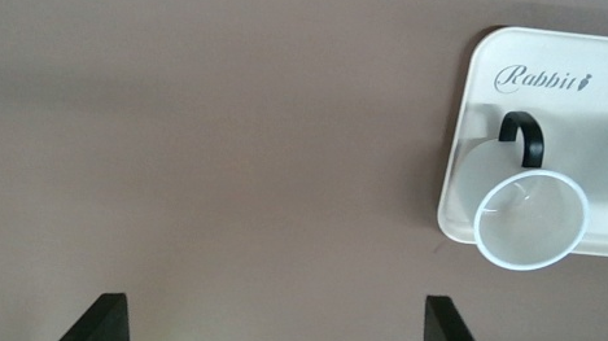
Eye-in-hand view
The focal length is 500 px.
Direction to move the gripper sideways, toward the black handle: right.
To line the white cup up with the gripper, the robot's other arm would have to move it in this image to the left.
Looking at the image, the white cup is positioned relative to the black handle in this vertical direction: down.
